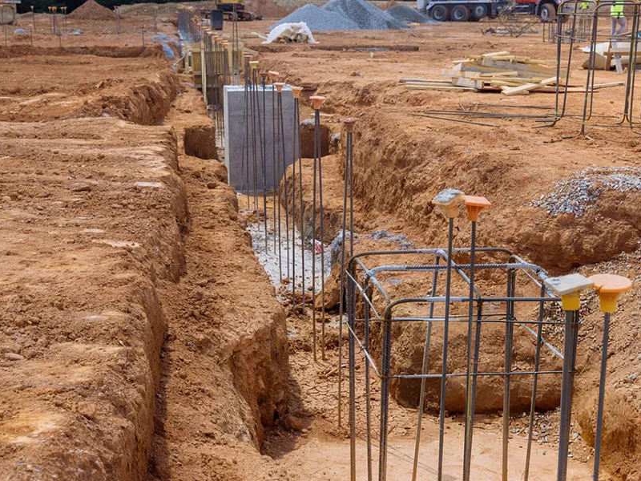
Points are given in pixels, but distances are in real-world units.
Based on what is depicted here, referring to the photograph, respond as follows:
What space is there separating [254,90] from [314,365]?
6976 millimetres

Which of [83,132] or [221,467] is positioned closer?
[221,467]

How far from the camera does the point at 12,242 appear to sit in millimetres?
5986

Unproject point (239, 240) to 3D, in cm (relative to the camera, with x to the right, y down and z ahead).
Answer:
(-88, 0, 825)

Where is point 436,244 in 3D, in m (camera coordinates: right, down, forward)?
(1.34, 0.04, 8.70)

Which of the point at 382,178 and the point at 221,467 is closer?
the point at 221,467

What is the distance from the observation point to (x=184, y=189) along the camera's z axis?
29.1ft

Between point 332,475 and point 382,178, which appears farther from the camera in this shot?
point 382,178

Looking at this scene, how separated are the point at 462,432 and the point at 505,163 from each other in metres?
3.14

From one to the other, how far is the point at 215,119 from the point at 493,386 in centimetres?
1391

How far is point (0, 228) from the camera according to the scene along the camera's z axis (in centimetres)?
631

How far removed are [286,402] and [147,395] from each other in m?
2.86

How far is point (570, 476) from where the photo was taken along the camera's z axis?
596 cm

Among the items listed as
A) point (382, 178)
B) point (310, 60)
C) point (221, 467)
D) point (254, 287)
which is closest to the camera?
point (221, 467)

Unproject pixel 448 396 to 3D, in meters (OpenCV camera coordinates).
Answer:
(1.23, 1.50, 7.25)

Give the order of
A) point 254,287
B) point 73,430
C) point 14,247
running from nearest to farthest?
point 73,430 < point 14,247 < point 254,287

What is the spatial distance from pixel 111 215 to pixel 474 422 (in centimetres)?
385

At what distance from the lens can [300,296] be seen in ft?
33.2

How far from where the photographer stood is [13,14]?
3320cm

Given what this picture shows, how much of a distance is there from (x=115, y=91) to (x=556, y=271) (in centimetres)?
928

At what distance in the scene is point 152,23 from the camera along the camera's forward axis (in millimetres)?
38255

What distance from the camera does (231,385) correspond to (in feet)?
18.5

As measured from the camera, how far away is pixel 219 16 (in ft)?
102
